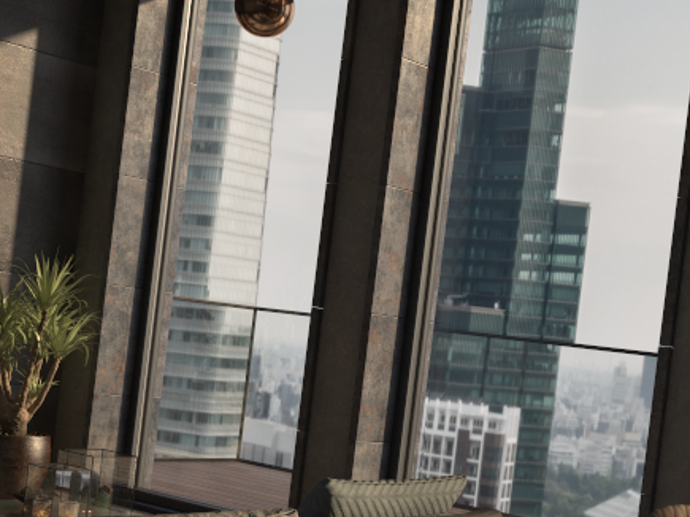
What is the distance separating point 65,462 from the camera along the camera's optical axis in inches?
197

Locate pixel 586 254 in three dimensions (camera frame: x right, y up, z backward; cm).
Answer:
(107, 2, -615)

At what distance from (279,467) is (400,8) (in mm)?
2384

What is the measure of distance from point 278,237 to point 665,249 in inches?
90.3

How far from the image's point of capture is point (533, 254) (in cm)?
634

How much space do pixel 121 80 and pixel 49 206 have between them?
2.62 ft

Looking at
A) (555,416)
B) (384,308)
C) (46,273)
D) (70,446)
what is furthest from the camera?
(70,446)

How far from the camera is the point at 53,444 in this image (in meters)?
8.03

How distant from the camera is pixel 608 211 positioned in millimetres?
6099

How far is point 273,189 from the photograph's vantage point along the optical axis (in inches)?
295

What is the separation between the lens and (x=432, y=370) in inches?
262

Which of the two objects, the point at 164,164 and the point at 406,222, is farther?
the point at 164,164

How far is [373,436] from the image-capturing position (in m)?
6.60

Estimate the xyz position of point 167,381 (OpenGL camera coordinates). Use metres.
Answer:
(-0.98, -0.69, -7.86)

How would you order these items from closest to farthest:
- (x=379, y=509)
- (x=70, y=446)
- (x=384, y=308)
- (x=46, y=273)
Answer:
1. (x=379, y=509)
2. (x=384, y=308)
3. (x=46, y=273)
4. (x=70, y=446)

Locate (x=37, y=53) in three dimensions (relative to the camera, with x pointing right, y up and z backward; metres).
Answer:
(-1.63, 1.09, -7.84)

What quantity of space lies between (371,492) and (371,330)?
3.26 m

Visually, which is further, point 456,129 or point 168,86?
point 168,86

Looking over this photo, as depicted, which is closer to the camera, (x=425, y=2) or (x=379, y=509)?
(x=379, y=509)

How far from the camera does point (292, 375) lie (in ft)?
23.8

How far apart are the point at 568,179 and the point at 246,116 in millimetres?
2118

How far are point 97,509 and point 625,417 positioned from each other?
2294mm

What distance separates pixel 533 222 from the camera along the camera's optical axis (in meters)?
6.36
